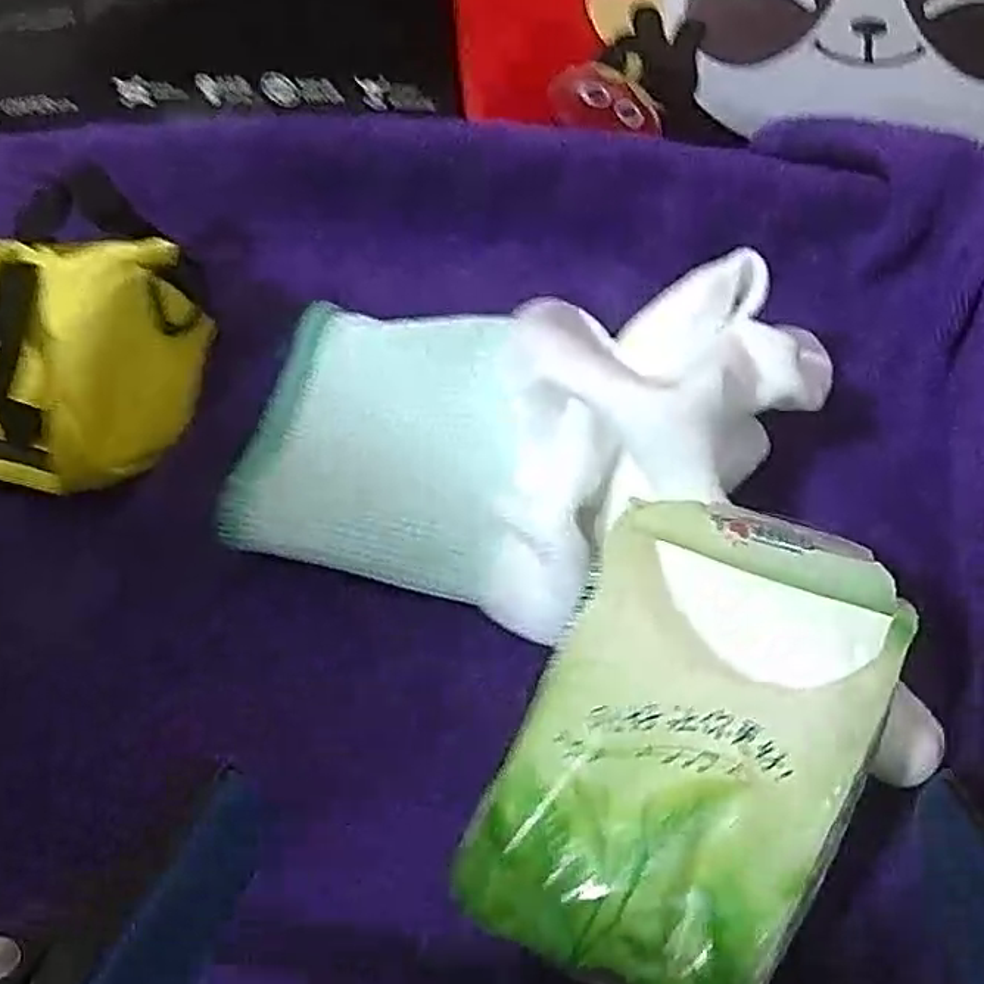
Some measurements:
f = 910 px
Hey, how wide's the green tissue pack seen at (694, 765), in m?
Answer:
Roughly 0.054 meters.
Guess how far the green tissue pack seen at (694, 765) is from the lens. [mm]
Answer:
Roughly 134 millimeters.
